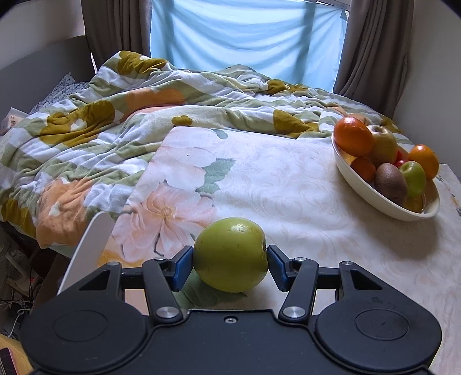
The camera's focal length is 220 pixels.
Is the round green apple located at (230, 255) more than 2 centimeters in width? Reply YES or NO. YES
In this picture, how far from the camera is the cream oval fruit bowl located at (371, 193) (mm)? 199 millimeters
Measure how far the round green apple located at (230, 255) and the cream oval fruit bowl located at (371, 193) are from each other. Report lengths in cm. 17.6 centimeters
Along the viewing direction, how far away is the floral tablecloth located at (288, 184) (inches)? 9.5 inches
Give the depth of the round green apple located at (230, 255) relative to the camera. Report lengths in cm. 12.4 centimeters
